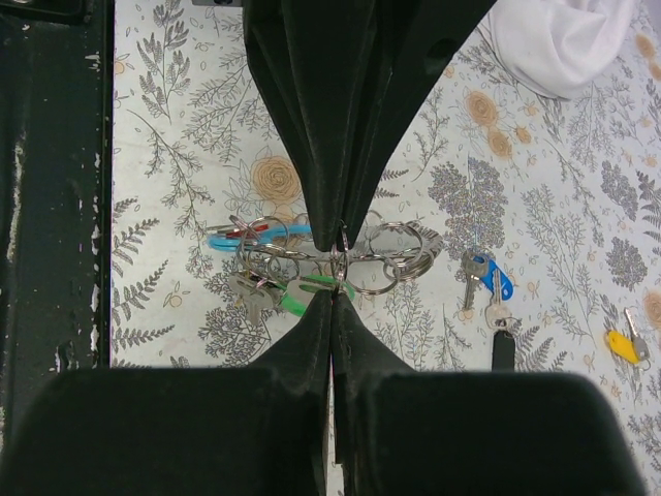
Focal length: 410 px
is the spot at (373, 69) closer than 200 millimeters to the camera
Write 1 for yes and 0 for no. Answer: 1
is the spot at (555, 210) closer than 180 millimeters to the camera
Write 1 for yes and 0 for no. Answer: 0
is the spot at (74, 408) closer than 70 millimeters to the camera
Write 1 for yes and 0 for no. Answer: 1
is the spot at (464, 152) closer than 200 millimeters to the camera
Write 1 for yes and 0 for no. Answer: 0
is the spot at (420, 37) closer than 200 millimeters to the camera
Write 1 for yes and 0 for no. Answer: 1
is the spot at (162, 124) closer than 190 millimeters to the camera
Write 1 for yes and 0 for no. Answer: 0
